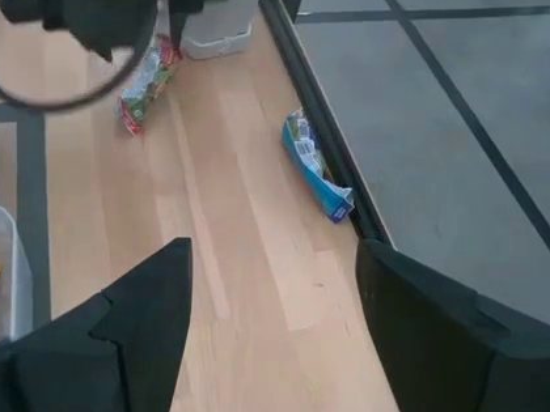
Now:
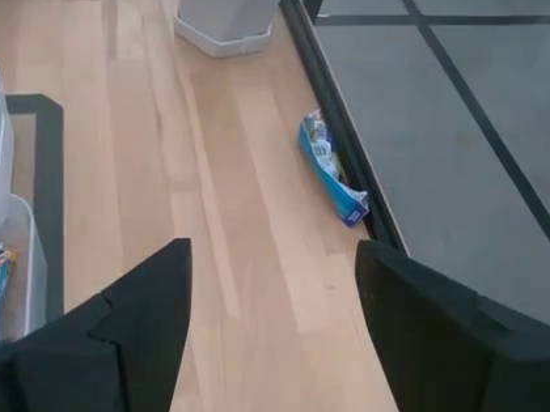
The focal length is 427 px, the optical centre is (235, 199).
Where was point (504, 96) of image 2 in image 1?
[487, 88]
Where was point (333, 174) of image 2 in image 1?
[317, 172]
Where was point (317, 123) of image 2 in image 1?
[300, 121]
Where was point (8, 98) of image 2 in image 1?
out of view
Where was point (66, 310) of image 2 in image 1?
[54, 316]
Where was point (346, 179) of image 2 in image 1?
[331, 176]
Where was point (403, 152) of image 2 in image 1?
[390, 147]
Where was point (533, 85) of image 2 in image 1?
[515, 76]
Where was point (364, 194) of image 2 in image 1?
[349, 190]
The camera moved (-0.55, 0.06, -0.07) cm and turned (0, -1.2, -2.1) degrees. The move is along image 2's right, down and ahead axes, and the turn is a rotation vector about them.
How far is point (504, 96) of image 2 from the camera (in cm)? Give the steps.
In image 1: (487, 88)
Lens distortion: small
With the camera's turn undone = (487, 88) rotated by (0, 1.2, 2.1) degrees = (503, 96)
Parallax in x = 503 - 504 = -1 px, too small to triangulate
Estimated depth ≈ 184.4 cm
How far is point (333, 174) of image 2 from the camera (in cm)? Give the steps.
In image 1: (317, 172)
Lens distortion: small
With the camera's turn undone = (317, 172) rotated by (0, 1.2, 2.1) degrees = (327, 175)
Parallax in x = 327 - 333 = -6 px, too small to triangulate
Estimated depth ≈ 43.9 cm
